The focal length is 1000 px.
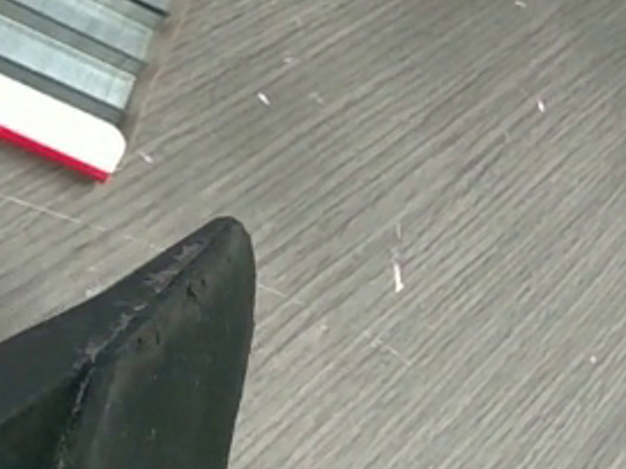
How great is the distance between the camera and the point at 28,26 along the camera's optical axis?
0.220 m

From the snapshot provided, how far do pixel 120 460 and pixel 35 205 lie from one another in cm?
12.9

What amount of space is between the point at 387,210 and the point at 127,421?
0.555 feet

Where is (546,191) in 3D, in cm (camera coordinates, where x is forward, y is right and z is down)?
(29.4, 7.1, -1.3)

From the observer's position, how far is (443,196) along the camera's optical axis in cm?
27.3

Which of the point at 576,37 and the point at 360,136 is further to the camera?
the point at 576,37

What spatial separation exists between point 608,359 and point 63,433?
0.770ft

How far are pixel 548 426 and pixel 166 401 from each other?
0.187 m

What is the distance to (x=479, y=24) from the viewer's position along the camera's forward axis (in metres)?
0.292

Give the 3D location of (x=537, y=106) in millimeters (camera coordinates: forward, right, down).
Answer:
(298, 69, -39)

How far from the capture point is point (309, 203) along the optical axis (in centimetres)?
25.2

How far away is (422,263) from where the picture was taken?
0.266 meters

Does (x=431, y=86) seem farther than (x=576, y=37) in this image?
No

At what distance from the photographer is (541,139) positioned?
29.6 centimetres

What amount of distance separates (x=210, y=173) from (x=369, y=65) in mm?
57

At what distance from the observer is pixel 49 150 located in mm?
215

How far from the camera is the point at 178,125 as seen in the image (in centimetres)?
23.8

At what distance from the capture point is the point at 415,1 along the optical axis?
11.04 inches

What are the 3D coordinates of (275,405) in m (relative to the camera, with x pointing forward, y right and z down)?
(0.238, -0.008, 0.039)

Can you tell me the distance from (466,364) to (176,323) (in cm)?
16.5
